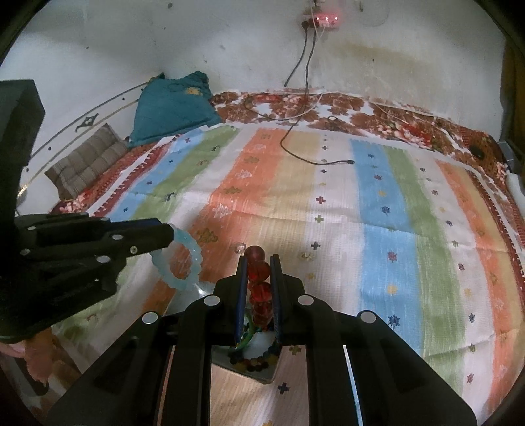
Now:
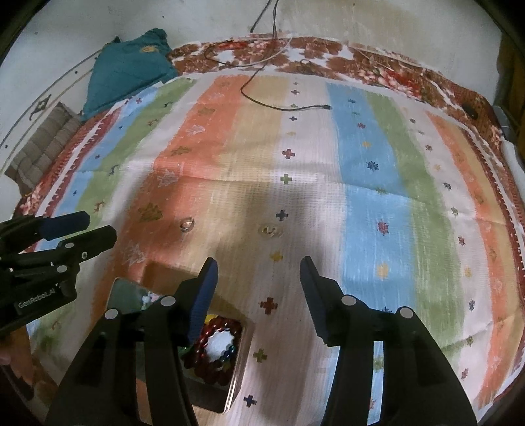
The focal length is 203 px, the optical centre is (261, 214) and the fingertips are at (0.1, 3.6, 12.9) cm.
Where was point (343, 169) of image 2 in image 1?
[362, 213]
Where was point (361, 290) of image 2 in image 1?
[375, 303]
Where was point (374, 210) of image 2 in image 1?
[386, 244]
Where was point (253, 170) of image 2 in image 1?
[294, 211]
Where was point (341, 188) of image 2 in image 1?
[360, 227]
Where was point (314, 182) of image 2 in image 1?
[339, 222]
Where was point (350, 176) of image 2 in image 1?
[368, 218]
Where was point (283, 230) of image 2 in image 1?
[316, 256]
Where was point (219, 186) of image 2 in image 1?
[266, 222]
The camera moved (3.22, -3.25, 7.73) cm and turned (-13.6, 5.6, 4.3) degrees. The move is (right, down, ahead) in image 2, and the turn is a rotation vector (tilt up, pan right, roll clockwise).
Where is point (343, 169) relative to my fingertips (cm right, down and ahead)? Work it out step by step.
In image 1: (362, 213)
Lens distortion: too large to triangulate
Estimated depth ~ 29.3 cm
Right of the camera ~ 12.7 cm
Down from the camera ~ -7.0 cm
Offset = (right, down, depth) - fingertips = (12.7, -7.0, 29.3) - (0.1, 3.6, 12.9) = (12.6, -10.6, 16.4) cm
Would closing now pinch that exact spot? no
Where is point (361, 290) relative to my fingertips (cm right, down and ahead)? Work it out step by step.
In image 1: (375, 303)
Lens distortion: too large to triangulate
Estimated depth ~ 20.3 cm
Right of the camera ~ 11.5 cm
Down from the camera ~ 8.8 cm
Offset = (right, down, depth) - fingertips = (11.5, 8.8, 20.3) - (0.1, 3.6, 12.9) = (11.4, 5.2, 7.4) cm
Would closing now pinch that exact spot? no
